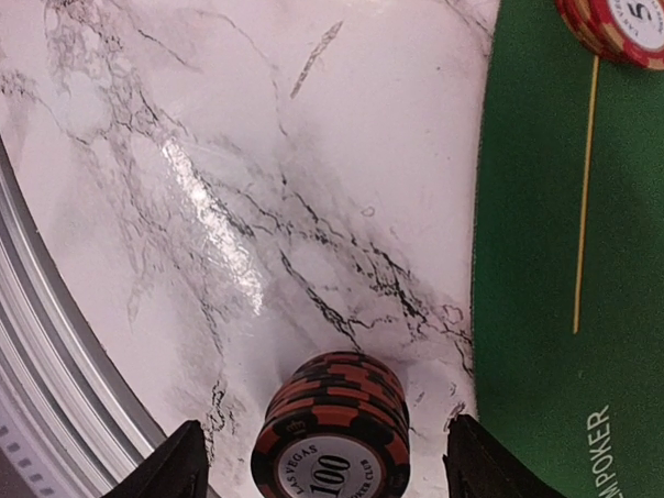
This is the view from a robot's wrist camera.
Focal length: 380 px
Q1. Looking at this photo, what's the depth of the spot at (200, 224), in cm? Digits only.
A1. 11.3

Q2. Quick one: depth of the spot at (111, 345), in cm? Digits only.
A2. 12.2

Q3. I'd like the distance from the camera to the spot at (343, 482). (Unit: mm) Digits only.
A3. 81

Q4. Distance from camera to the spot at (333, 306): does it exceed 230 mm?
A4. No.

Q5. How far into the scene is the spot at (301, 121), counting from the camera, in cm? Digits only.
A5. 10.7

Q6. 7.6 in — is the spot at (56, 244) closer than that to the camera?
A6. Yes.

